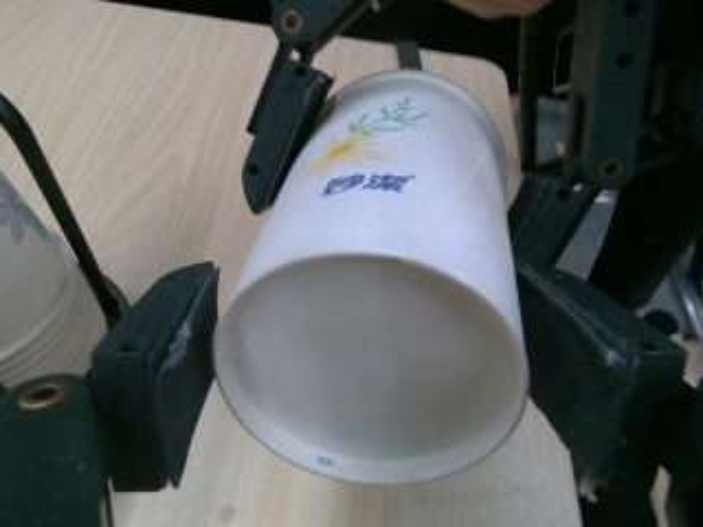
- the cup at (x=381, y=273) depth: 6.5cm
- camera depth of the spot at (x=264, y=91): 12.3cm
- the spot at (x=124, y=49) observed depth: 38.4cm
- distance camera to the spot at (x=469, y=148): 9.4cm
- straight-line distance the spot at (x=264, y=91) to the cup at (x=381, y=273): 7.9cm
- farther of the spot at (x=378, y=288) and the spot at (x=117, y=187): the spot at (x=117, y=187)
